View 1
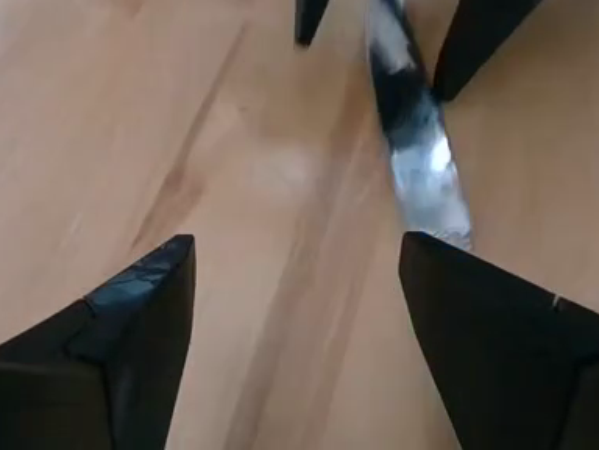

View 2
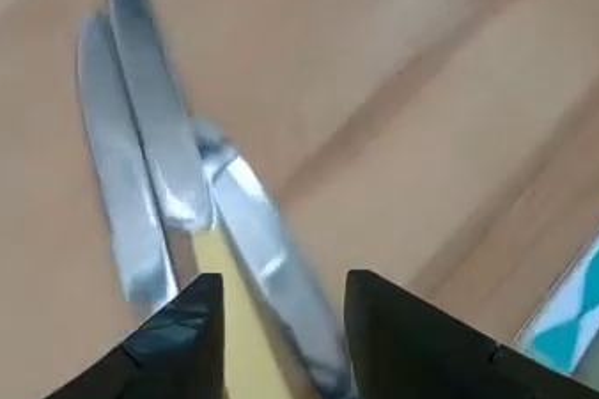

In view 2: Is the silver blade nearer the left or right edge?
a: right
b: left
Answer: b
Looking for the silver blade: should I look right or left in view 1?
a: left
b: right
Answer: b
